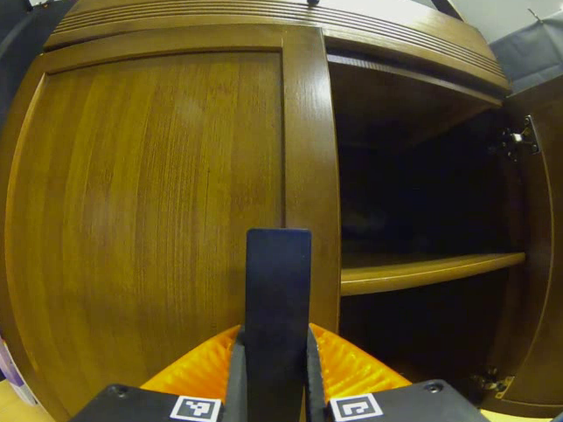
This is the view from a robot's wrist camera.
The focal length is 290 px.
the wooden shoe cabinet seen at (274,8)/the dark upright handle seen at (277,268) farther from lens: wooden shoe cabinet
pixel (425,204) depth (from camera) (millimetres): 464
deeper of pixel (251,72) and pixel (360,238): pixel (360,238)
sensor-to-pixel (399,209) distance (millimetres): 546
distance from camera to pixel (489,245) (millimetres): 306
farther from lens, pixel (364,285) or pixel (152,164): pixel (364,285)
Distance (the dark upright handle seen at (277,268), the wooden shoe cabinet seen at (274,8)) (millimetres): 263
